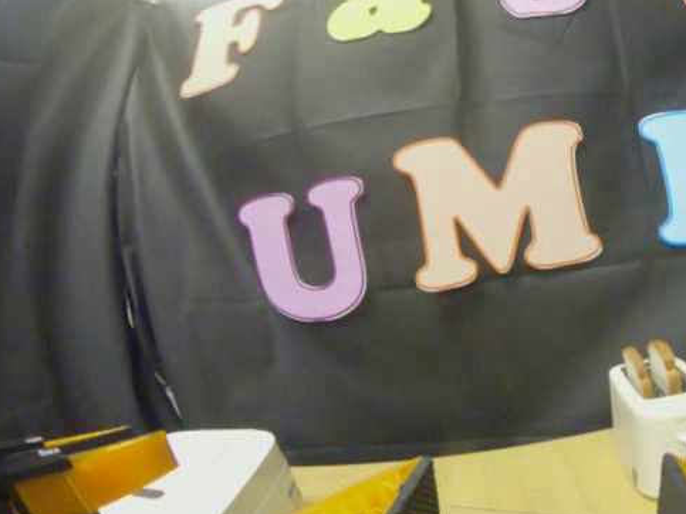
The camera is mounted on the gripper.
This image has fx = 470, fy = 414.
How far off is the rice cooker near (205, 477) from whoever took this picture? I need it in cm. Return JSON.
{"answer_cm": 47.7}
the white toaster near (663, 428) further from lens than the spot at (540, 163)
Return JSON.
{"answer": false}
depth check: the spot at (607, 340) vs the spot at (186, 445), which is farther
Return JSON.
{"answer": "spot at (607, 340)"}
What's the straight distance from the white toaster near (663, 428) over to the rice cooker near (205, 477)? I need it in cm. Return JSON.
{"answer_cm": 56.6}
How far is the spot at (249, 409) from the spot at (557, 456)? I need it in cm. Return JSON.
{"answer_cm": 64.8}
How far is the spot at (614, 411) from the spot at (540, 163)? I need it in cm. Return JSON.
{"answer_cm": 52.8}
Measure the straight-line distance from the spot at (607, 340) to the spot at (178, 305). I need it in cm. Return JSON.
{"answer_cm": 92.2}
